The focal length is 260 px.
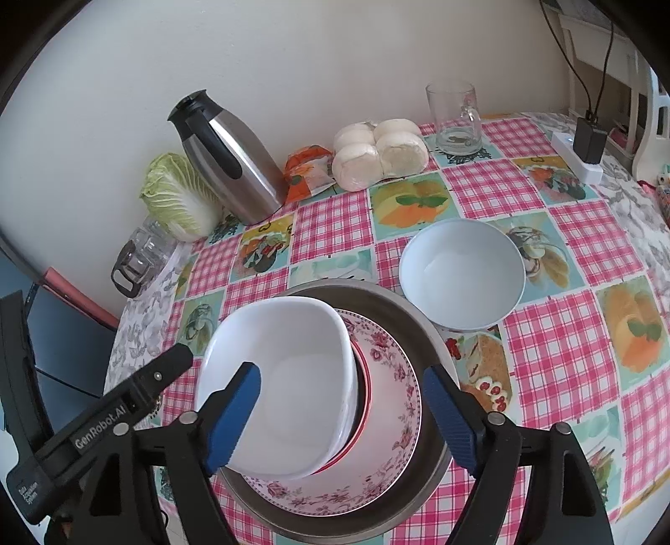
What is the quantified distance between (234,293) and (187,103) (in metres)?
0.324

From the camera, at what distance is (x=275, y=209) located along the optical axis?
0.451 m

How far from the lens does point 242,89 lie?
38.1 centimetres

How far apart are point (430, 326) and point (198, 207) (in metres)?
0.487

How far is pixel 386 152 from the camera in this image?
325mm

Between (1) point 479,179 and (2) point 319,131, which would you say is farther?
(2) point 319,131

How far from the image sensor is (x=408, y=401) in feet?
0.575

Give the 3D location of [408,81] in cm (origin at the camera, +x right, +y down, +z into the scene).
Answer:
(13.9, -43.7, 37.6)

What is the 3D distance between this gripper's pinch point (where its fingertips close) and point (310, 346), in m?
0.063

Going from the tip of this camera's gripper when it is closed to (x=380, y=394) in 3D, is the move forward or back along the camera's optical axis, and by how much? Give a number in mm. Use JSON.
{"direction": "forward", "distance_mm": 70}

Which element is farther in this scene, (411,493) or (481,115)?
(481,115)

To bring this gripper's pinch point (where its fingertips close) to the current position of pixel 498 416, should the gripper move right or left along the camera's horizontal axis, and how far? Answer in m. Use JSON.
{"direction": "right", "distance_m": 0.054}

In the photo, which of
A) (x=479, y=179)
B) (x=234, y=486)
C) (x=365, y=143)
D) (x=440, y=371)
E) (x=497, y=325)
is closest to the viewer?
(x=440, y=371)

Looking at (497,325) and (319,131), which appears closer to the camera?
(497,325)

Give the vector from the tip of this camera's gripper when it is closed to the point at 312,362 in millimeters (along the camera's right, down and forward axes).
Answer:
(-22, 15, 62)

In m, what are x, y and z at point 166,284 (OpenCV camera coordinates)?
(-0.410, -0.027, 0.510)

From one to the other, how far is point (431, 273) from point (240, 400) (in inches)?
8.15

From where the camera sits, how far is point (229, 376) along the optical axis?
0.550ft

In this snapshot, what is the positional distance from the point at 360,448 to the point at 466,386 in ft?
0.356

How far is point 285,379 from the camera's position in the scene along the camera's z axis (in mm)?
196

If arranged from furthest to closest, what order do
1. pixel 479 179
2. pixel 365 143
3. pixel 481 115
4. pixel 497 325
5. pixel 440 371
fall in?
pixel 481 115
pixel 365 143
pixel 479 179
pixel 497 325
pixel 440 371

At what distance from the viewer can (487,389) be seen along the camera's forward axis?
0.194 metres

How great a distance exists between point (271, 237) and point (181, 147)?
387mm

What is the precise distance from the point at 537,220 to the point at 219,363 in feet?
1.215

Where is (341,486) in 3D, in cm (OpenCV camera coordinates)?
(0.2, 15.3, 16.6)

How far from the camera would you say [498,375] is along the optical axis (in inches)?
7.68

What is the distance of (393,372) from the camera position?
0.644ft
